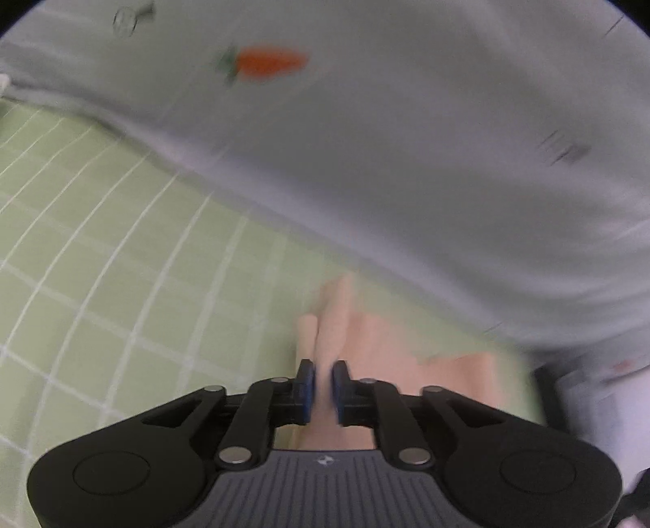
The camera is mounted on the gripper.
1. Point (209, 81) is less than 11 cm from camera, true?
no
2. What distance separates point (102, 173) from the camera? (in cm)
about 17.2 cm
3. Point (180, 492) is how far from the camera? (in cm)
about 4.4 cm
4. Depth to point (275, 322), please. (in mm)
about 204 mm
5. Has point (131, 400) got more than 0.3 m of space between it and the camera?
no
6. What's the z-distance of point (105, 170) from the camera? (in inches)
about 6.9 in
